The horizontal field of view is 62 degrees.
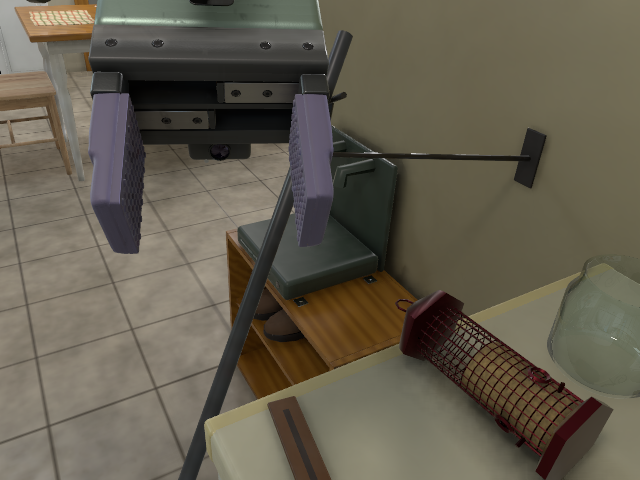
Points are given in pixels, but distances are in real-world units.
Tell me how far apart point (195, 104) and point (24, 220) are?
2.596m

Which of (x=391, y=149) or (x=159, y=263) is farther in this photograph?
(x=159, y=263)

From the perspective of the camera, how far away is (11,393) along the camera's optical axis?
1615 millimetres

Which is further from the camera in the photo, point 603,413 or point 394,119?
point 394,119

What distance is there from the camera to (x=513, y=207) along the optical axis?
0.990m

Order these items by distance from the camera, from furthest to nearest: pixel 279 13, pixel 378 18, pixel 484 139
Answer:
pixel 378 18
pixel 484 139
pixel 279 13

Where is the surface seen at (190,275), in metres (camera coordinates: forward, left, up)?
(2.168, 0.529, -0.145)

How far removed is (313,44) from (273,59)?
2.0cm

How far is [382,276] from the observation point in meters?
1.369

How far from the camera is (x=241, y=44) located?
0.219 meters

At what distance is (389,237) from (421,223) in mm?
145

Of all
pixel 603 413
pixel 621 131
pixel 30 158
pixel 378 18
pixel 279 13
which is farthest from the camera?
pixel 30 158

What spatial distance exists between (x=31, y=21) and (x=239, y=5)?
9.514ft

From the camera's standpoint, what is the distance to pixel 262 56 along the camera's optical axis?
21.7 centimetres

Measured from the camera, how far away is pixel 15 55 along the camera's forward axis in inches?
148.39

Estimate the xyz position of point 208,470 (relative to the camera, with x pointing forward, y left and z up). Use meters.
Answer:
(1.428, 0.300, -0.620)

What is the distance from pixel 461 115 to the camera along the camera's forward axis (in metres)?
1.051

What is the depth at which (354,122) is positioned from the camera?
4.556ft

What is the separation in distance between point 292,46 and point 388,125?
1.075m

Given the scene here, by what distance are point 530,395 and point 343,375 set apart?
0.191 m

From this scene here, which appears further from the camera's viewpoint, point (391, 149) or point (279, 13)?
point (391, 149)

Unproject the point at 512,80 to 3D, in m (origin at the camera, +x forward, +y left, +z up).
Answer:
(0.927, -0.336, 0.278)

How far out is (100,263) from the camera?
7.246 feet
